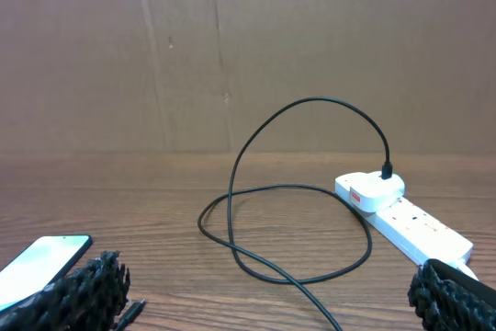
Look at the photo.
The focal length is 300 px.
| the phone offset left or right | left by 0.281 m |
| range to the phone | 0.357 m |
